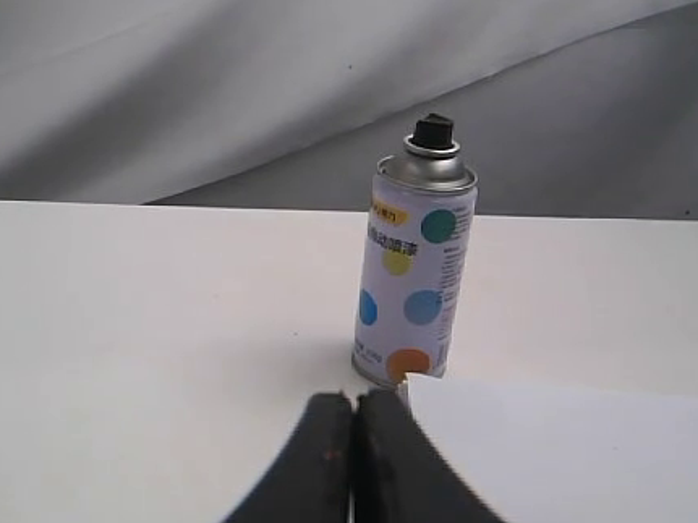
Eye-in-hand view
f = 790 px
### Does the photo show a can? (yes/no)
yes

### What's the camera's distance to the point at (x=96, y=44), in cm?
roughly 84.8cm

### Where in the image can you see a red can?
not in frame

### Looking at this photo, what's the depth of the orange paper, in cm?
can't see any orange paper

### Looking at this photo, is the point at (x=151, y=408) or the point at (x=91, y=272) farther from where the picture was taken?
the point at (x=91, y=272)

